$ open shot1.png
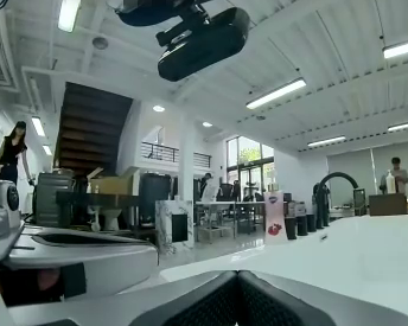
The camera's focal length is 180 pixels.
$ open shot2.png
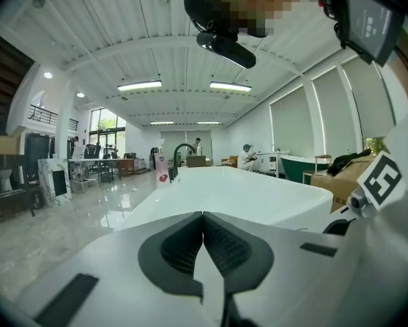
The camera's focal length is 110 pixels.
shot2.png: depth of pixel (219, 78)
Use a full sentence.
Pixel (219, 78) appears at a camera distance of 8.5ft.
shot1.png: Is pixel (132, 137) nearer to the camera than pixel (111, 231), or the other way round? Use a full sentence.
Out of pixel (111, 231) and pixel (132, 137), closest to the camera is pixel (111, 231).
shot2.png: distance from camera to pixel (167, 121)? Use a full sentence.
The distance between the lens and pixel (167, 121) is 16.1ft.
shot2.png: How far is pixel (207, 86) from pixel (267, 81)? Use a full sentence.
Pixel (207, 86) and pixel (267, 81) are 6.3ft apart.
